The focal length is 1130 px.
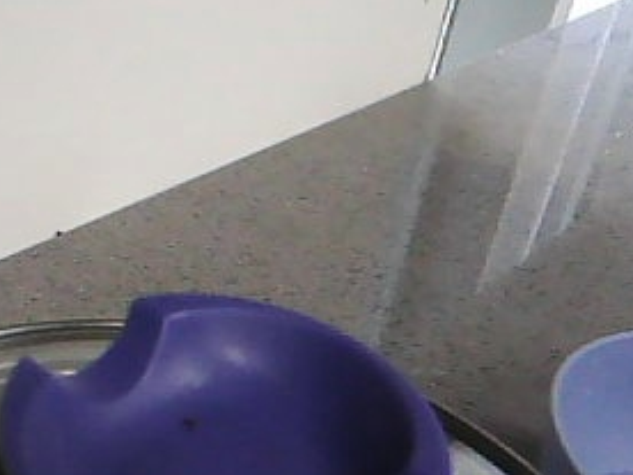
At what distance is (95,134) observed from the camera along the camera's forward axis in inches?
20.70

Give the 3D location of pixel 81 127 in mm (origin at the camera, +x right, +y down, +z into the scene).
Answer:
(-107, -50, 513)

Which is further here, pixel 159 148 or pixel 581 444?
pixel 159 148

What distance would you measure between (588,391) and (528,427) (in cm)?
6.4

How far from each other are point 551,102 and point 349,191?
240 millimetres

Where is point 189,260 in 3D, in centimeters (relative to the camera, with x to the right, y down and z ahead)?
(-6.1, 1.1, 54.2)

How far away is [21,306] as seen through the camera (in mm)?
480

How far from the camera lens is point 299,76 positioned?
0.659m

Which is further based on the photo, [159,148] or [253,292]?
[159,148]

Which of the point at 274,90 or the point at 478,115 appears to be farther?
the point at 478,115

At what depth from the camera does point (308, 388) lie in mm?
168

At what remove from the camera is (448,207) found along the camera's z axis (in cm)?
64.7

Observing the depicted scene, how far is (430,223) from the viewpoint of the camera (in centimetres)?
62.6

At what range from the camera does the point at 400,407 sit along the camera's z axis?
16.2 cm

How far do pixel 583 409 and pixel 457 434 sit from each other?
207 mm

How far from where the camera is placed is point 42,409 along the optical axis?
0.148m

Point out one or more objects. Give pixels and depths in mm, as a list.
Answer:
- purple-blue knob [223,462]: 156 mm

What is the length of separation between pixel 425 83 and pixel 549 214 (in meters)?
0.173
